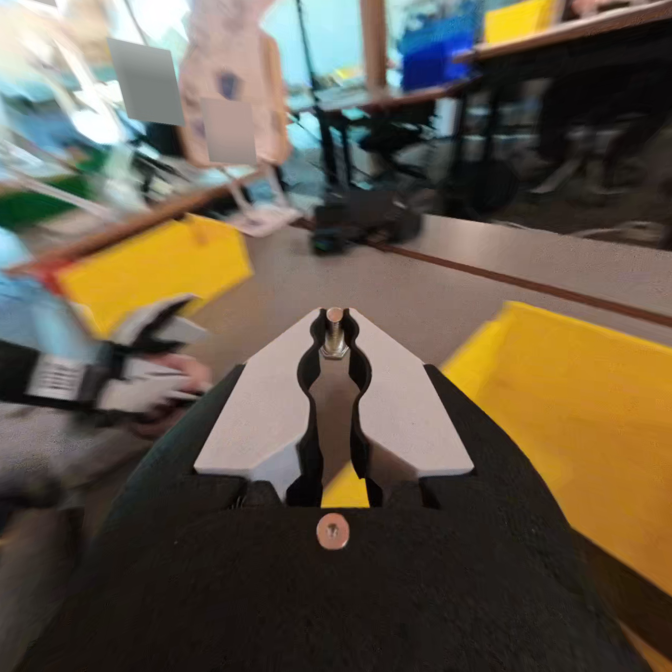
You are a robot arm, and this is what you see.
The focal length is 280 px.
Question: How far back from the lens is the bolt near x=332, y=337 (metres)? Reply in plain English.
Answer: Looking through the camera, the bolt near x=332, y=337 is about 0.139m away.

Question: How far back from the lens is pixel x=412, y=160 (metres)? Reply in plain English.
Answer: Looking through the camera, pixel x=412, y=160 is about 2.825m away.

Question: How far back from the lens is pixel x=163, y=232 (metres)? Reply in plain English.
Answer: Looking through the camera, pixel x=163, y=232 is about 0.632m away.

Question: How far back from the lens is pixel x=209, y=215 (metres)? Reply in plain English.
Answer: Looking through the camera, pixel x=209, y=215 is about 0.935m away.

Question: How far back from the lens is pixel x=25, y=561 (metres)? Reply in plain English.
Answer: Looking through the camera, pixel x=25, y=561 is about 0.245m away.

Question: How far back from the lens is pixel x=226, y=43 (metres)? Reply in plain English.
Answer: Looking through the camera, pixel x=226, y=43 is about 0.613m away.

